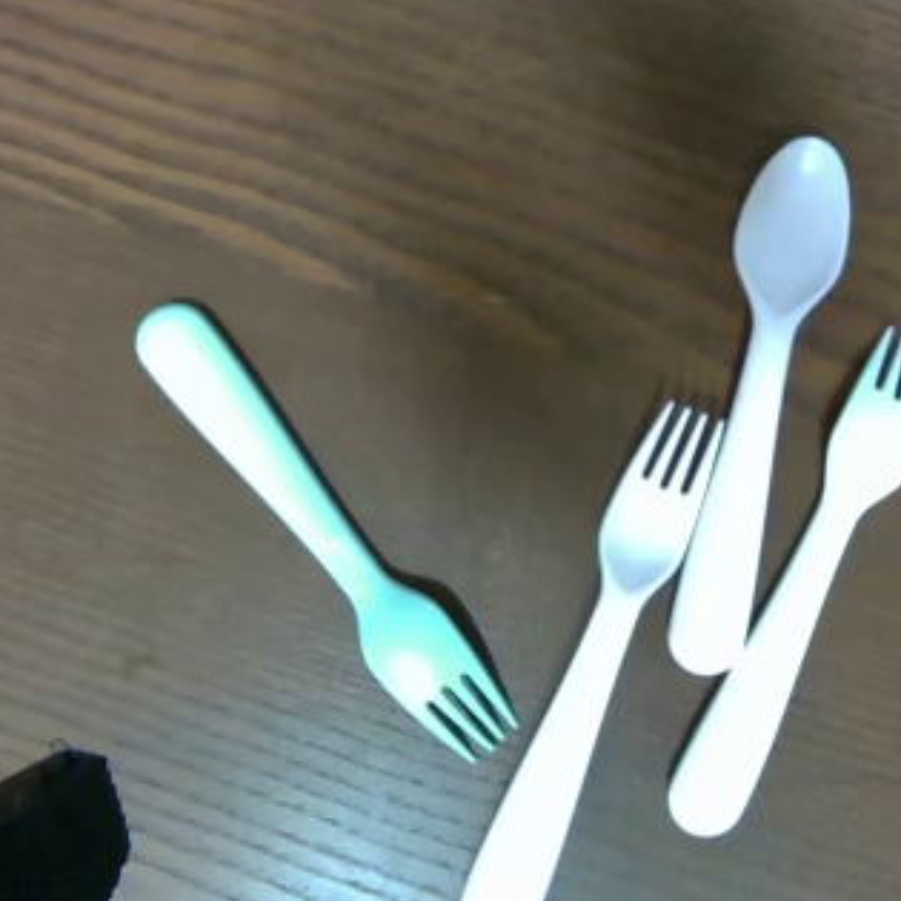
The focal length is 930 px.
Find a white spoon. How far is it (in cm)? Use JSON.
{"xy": [796, 213], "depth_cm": 27.1}
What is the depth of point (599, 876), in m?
0.27
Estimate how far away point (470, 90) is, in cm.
28.3
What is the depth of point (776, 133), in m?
0.29
